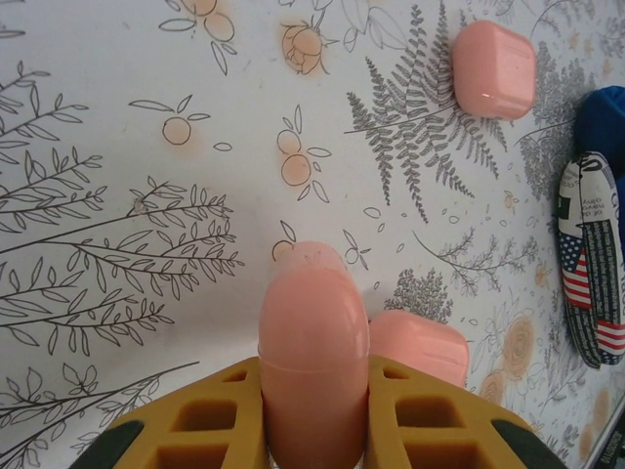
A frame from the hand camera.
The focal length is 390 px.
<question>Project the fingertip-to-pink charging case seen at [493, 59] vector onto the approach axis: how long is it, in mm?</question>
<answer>129 millimetres</answer>
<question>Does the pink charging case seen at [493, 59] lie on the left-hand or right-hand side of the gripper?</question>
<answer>Right</answer>
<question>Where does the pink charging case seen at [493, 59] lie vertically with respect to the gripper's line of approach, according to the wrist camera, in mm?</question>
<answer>70 millimetres up</answer>
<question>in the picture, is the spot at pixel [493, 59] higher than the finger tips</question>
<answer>Yes</answer>
